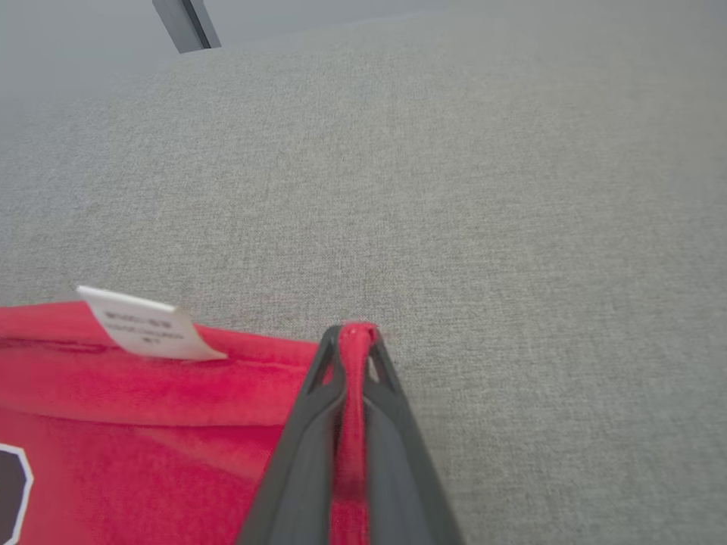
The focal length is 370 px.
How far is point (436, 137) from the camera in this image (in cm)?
19.3

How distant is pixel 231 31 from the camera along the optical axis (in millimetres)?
564

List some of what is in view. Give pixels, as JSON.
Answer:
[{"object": "small white label", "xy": [146, 326]}]

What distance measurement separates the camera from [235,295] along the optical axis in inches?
5.86

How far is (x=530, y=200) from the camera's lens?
0.165 meters

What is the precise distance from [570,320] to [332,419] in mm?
103

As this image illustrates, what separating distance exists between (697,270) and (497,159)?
0.090 m

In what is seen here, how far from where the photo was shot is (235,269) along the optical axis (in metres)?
0.157

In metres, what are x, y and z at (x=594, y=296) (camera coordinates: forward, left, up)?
(0.139, -0.084, -0.009)

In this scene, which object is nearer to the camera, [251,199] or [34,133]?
[251,199]

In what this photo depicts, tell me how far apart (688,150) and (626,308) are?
0.094m

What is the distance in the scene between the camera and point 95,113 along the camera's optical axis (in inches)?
10.60

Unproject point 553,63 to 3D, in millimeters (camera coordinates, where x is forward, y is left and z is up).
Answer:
(223, -107, 118)

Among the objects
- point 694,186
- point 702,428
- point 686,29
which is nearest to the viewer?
point 702,428

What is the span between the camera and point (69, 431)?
127 millimetres

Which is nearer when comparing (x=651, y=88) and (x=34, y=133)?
(x=651, y=88)

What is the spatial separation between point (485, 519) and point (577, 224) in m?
0.117

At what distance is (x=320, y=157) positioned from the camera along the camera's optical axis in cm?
19.3
